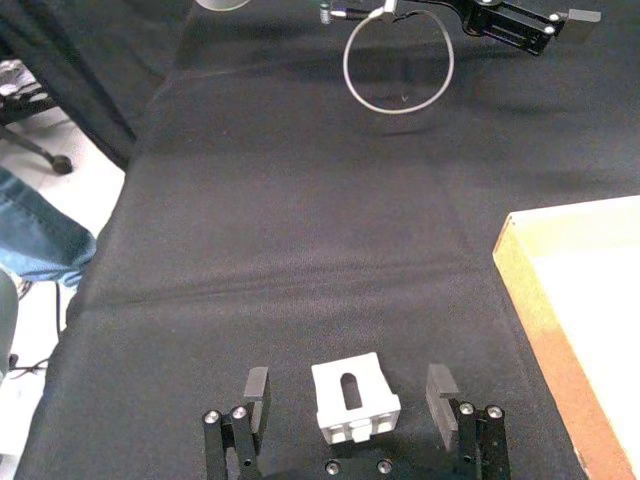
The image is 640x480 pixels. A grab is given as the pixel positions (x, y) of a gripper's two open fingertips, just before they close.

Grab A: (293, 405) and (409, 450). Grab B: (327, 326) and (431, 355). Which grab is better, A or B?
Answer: A

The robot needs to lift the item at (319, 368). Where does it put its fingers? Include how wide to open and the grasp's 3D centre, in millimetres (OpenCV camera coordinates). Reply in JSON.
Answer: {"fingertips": [[272, 428], [437, 392]], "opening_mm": 82, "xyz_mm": [18, 83, 191]}

